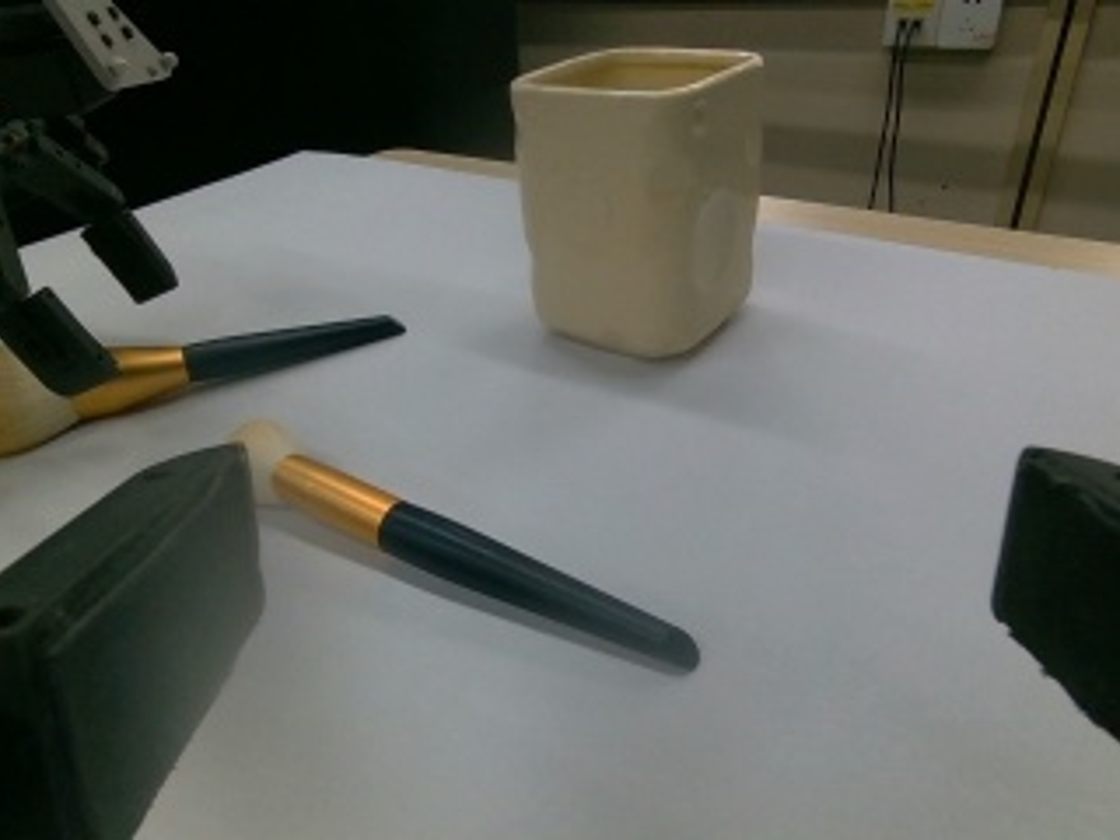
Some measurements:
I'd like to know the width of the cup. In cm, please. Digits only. 9.6
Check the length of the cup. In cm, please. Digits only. 13.6
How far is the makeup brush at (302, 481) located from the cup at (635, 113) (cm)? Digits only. 16.6
